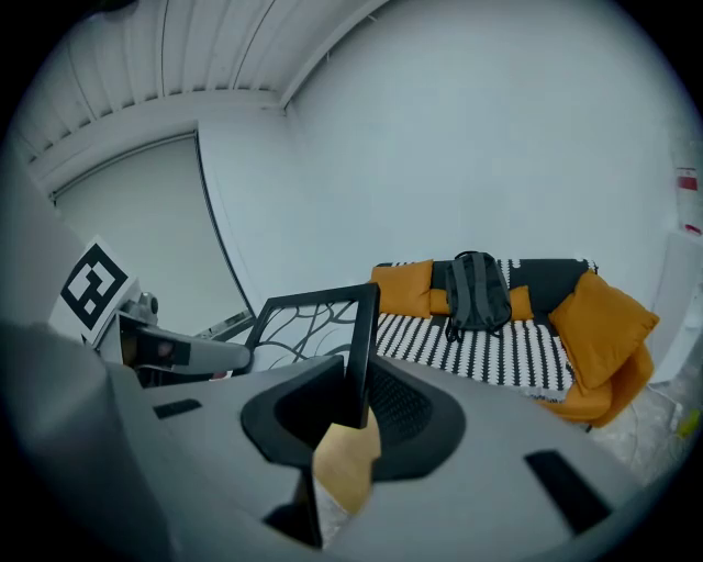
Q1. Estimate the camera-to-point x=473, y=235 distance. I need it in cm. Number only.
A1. 87

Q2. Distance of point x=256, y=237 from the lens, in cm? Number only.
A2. 143

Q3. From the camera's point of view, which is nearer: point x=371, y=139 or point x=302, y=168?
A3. point x=371, y=139

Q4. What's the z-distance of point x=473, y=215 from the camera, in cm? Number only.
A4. 83

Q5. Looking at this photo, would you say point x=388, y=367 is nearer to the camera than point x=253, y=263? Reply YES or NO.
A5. YES

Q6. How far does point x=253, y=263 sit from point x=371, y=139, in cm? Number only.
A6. 149

